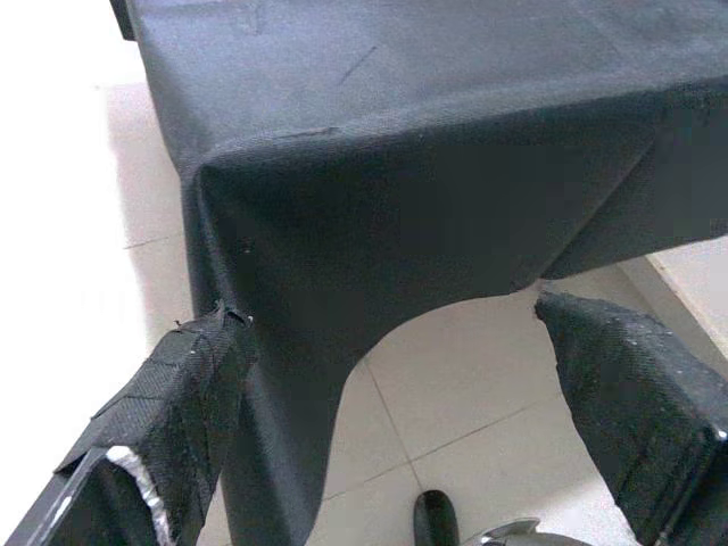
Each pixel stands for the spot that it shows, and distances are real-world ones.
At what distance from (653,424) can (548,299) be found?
0.039 m

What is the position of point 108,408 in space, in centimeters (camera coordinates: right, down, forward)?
(-3.7, 1.9, 6.6)

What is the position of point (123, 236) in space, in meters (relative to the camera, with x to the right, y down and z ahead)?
(-0.447, -0.069, 0.835)

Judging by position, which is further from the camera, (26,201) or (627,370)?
(26,201)

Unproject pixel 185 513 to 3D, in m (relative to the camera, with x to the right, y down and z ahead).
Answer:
(-0.029, 0.038, 0.073)

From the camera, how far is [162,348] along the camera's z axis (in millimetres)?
79

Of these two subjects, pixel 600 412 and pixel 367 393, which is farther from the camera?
pixel 367 393

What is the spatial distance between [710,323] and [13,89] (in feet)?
4.648

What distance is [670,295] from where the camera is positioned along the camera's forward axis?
0.928 meters

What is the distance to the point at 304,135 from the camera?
18.6 centimetres

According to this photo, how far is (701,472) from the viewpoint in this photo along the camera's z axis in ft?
0.202

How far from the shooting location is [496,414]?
84.0 cm

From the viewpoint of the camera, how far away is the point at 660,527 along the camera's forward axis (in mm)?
68

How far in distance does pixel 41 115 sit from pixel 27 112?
2.4 centimetres

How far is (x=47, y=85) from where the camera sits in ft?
3.013

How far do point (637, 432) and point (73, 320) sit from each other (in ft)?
2.877

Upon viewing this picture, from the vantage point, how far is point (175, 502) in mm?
70

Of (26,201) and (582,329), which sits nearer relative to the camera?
(582,329)

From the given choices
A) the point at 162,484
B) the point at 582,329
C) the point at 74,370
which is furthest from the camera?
the point at 74,370

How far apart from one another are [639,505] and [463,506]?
2.545 ft

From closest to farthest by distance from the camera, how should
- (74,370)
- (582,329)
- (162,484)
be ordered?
(162,484) < (582,329) < (74,370)

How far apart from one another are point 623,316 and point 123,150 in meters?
1.004

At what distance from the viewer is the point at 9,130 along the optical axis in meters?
0.866
